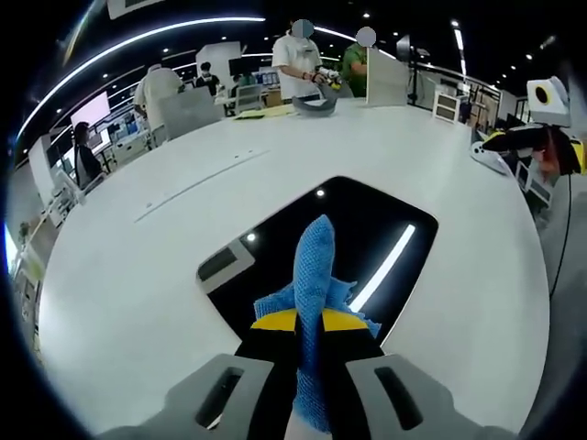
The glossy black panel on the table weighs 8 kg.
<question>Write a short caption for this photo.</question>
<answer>A gripper holds a blue cloth above a shiny black panel on a white table.</answer>
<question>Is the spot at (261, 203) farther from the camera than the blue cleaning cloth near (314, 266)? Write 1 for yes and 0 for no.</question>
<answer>1</answer>
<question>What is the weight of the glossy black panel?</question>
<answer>The glossy black panel weighs 8 kg.</answer>
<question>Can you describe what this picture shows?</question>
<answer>A gripper with yellow tips holds a blue cloth over a glossy black panel on a large white table, with people standing and working in a busy room behind it.</answer>
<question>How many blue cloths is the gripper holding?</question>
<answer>The gripper is holding one blue cloth.</answer>
